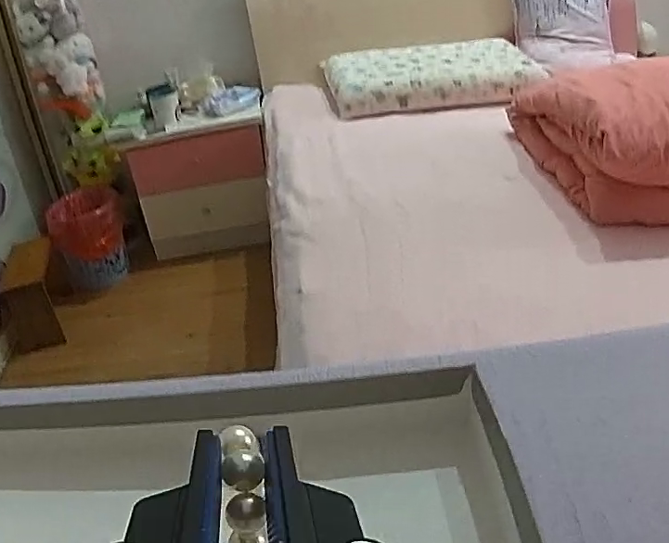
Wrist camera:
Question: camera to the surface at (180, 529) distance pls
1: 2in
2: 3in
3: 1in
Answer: 2

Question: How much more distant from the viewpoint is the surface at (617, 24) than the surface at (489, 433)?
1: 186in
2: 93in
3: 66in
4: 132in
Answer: 3

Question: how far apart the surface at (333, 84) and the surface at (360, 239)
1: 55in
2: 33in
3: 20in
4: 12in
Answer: 2

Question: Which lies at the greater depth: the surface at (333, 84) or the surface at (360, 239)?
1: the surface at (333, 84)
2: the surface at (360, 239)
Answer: 1

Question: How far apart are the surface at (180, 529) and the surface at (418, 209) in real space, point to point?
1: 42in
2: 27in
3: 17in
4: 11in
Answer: 1

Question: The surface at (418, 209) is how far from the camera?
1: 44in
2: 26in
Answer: 1

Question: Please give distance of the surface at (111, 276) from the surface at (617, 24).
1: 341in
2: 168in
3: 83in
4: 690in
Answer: 3

